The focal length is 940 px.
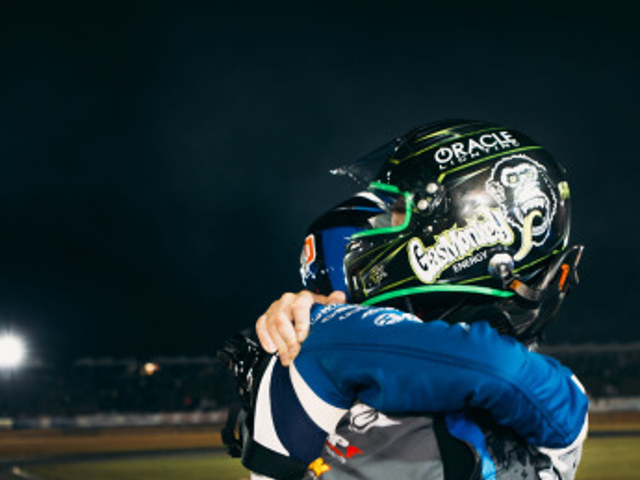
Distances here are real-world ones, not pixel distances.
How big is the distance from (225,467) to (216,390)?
103 feet

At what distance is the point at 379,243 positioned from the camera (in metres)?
1.94

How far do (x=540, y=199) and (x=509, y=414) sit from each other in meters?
0.62

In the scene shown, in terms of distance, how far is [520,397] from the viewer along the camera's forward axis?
4.85 feet

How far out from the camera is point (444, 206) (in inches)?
75.6

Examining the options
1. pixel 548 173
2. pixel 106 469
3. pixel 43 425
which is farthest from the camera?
pixel 43 425

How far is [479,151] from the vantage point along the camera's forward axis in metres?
1.98

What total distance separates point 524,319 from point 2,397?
52.7 meters

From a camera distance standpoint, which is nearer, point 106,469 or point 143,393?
point 106,469

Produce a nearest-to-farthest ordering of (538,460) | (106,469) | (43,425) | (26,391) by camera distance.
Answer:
(538,460)
(106,469)
(43,425)
(26,391)

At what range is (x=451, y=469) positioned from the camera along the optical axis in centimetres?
147

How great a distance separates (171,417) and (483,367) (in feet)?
150

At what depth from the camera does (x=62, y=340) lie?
7717 cm

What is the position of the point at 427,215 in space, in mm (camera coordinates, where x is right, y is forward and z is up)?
(220, 1913, 49)

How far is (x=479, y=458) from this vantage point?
150 cm

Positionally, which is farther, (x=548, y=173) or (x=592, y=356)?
(x=592, y=356)

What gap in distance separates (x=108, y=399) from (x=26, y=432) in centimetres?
1104

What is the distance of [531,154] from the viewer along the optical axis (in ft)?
6.62

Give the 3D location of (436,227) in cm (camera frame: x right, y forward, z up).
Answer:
(24, 189, 3)

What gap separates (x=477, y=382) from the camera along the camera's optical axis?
145 cm

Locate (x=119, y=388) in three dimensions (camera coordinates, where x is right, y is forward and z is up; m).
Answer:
(-11.46, 54.40, -8.54)

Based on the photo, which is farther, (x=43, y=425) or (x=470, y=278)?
(x=43, y=425)

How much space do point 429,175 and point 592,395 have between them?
4808 cm
